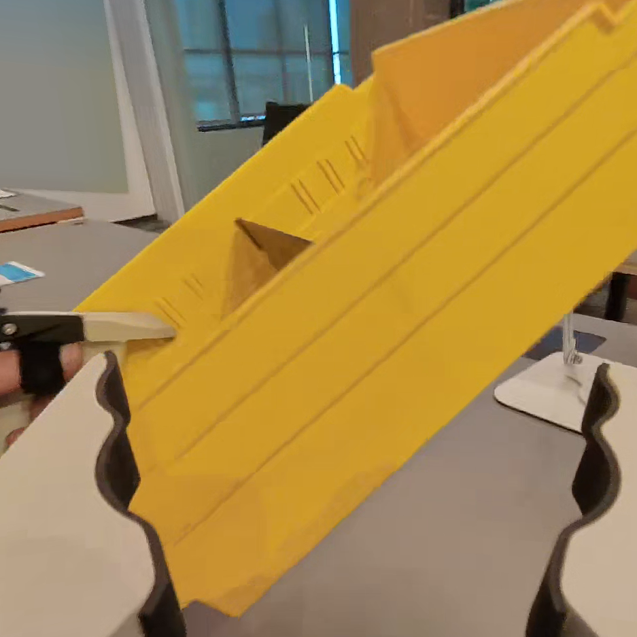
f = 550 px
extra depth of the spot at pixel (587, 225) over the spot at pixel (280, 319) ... 4.2 cm
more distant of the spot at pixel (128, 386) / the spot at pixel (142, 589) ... the spot at pixel (128, 386)
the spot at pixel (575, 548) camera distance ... 7.1 cm
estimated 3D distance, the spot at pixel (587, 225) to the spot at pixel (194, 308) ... 24.1 cm
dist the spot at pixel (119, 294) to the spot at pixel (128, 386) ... 5.8 cm
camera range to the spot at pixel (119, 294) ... 35.7 cm
